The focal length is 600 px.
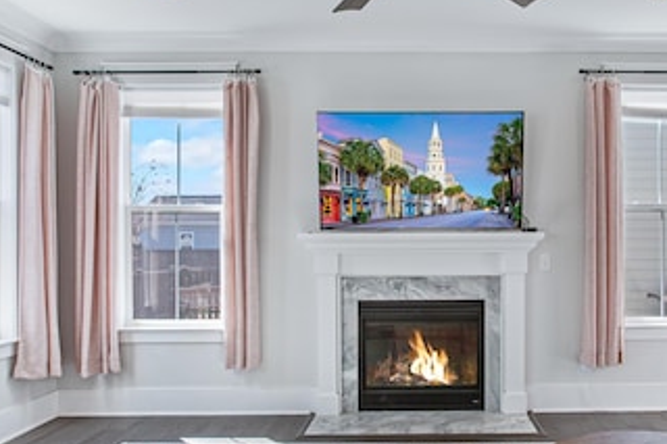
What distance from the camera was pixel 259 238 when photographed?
451 cm

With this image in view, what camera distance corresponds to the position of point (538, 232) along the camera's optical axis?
4.09 metres

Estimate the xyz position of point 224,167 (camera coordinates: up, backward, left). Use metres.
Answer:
(0.37, -4.46, 0.75)

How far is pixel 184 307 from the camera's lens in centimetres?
469

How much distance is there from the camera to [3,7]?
163 inches

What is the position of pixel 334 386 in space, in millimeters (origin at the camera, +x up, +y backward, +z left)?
(-1194, -4288, -28)

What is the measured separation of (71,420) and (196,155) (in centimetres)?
209

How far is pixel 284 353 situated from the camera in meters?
4.49

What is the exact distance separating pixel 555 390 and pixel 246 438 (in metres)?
2.20

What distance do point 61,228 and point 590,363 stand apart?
3974 millimetres

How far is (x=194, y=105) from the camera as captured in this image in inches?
186

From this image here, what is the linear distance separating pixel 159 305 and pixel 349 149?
1859 millimetres

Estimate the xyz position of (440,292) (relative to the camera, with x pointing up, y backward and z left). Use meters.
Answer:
(-0.53, -4.29, -0.80)

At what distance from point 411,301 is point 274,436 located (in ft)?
4.32

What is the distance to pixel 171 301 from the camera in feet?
15.5

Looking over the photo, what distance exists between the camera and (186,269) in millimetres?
4705

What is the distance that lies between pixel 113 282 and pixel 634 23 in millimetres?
4080

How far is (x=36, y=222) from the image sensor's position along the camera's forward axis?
4.36 m
